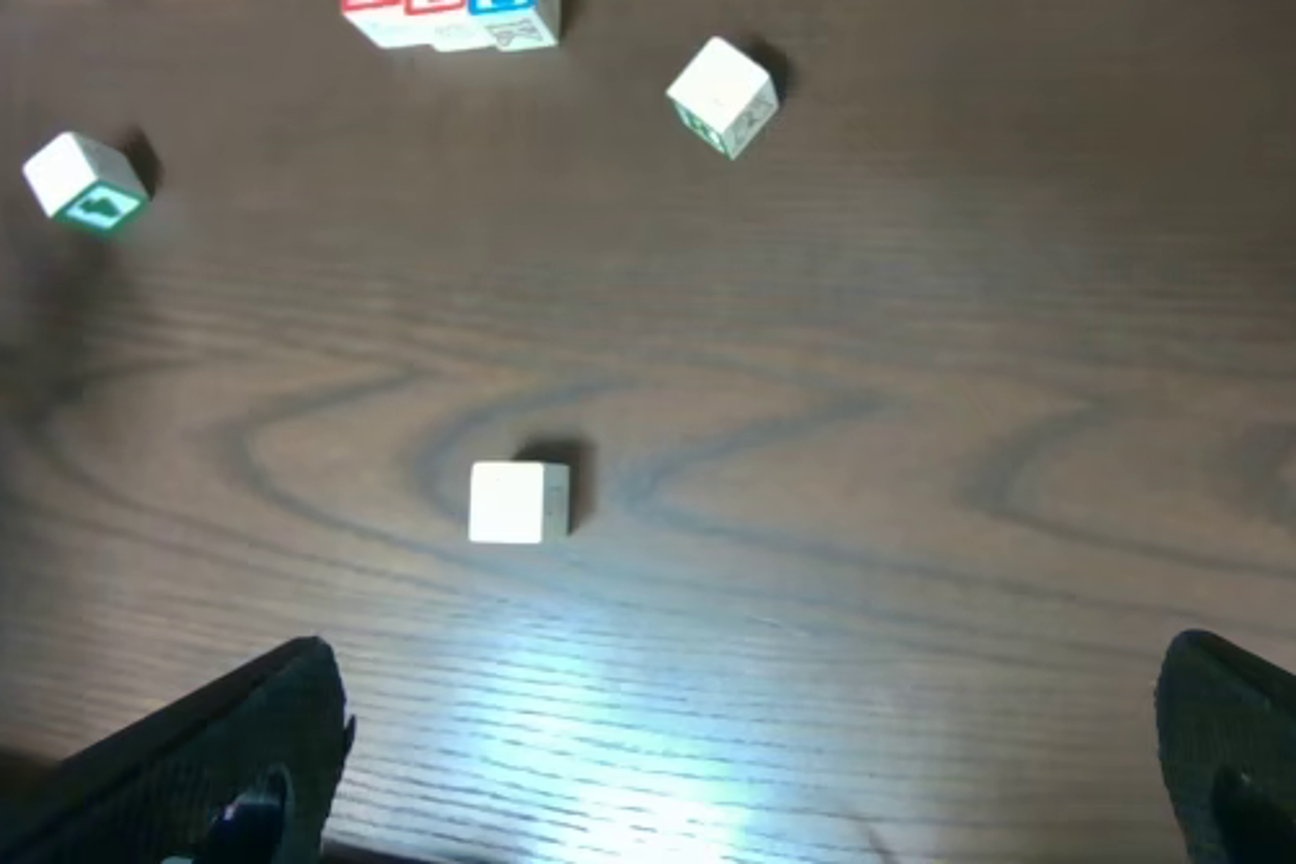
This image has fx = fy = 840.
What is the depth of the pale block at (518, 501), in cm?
32.6
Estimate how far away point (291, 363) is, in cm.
37.7
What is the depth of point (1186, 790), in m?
0.088
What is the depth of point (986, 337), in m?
0.326
